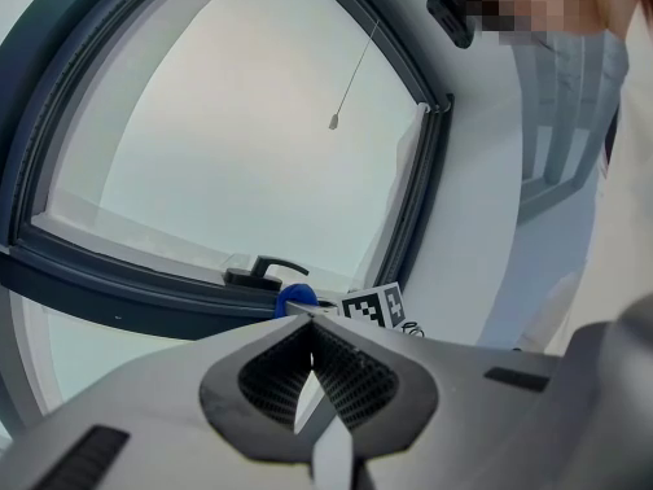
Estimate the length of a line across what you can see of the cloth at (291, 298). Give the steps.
Real span ≈ 7.2 cm
Edges: (276, 304), (313, 292)
Apparent span = √((313 − 276)² + (304 − 292)²) = 39 px
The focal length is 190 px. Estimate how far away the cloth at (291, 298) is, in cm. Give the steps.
Depth = focal length × real span ÷ apparent span = 190 × 7.2 ÷ 39 = 35.1 cm
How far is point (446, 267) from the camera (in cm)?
47.8
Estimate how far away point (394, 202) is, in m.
0.585
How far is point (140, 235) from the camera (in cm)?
25.7
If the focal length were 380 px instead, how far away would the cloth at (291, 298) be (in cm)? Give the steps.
Depth = focal length × real span ÷ apparent span = 380 × 7.2 ÷ 39 = 70.2 cm
